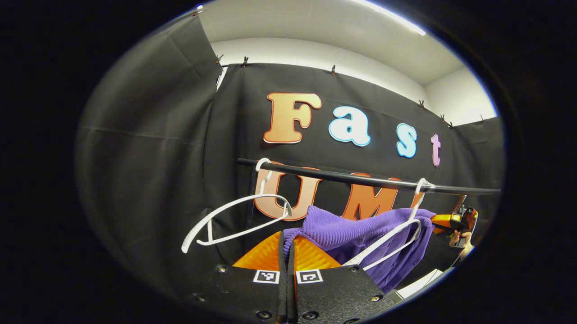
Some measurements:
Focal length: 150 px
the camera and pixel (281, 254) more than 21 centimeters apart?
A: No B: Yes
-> A
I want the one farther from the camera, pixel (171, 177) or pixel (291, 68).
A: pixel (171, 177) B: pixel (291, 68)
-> B
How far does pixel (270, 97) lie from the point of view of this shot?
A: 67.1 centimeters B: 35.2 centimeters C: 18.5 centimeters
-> A
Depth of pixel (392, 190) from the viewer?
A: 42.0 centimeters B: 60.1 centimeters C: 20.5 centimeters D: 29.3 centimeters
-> B
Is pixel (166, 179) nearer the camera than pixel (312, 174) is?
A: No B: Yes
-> A
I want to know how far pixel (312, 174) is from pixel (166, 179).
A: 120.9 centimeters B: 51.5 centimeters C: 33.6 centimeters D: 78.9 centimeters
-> B
